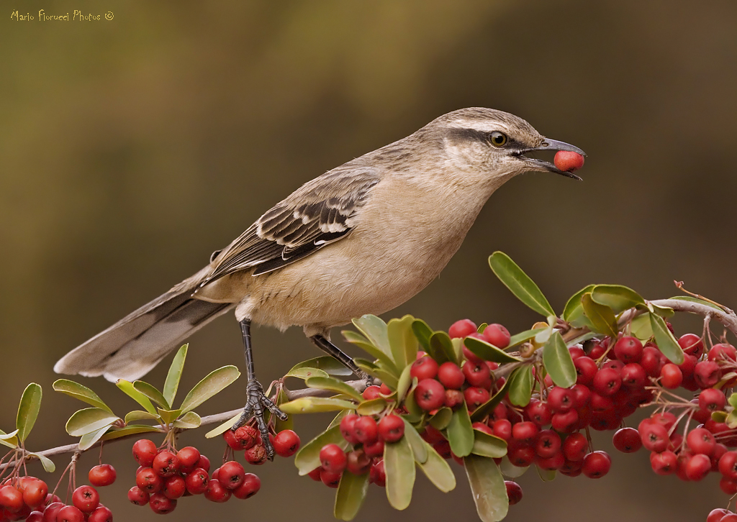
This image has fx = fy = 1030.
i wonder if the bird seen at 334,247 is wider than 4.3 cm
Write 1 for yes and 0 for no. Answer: 1
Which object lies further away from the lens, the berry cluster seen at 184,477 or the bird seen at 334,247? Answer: the bird
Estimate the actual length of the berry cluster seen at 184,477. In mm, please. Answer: roughly 39 mm
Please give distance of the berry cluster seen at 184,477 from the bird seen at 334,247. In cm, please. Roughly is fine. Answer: roughly 12 cm
